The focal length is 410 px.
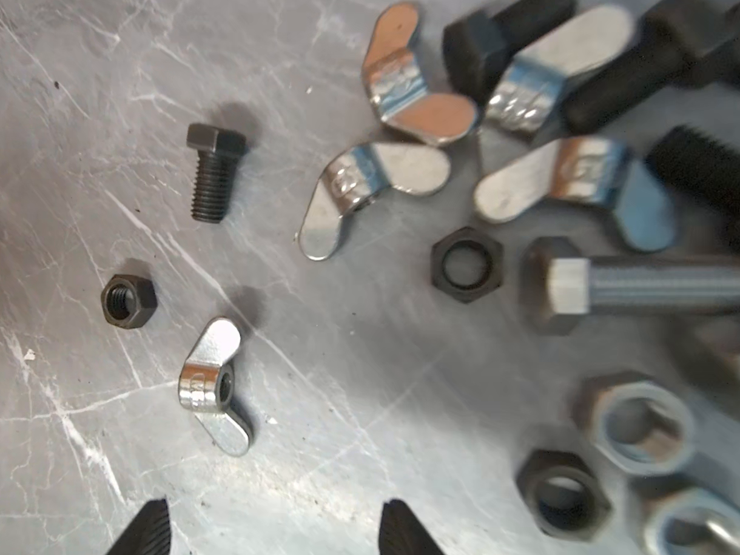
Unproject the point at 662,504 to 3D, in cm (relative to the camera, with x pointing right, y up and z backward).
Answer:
(7.6, -5.8, -13.0)

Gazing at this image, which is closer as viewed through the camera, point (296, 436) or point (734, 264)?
point (734, 264)

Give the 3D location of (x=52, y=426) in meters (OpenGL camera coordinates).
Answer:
(-0.158, -0.070, -0.173)

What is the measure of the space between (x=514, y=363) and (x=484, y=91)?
0.081m

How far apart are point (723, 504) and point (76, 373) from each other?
0.768 feet

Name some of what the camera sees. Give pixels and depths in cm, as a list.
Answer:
- wing nut (215, 386): 14.5 cm

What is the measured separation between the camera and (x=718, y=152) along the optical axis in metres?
0.130

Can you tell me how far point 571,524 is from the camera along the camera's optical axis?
134mm

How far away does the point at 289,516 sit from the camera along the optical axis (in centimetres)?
15.7

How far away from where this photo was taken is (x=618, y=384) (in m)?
0.135

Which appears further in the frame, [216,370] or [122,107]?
[122,107]

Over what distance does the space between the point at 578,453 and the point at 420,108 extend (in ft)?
0.369

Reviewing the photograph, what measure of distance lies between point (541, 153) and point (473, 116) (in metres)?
0.022

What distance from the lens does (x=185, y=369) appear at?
0.481 feet

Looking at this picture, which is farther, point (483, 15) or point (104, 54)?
point (104, 54)

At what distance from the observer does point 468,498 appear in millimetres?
149

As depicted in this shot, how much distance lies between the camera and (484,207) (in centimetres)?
13.6

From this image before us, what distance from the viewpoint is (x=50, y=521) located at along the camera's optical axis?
172mm
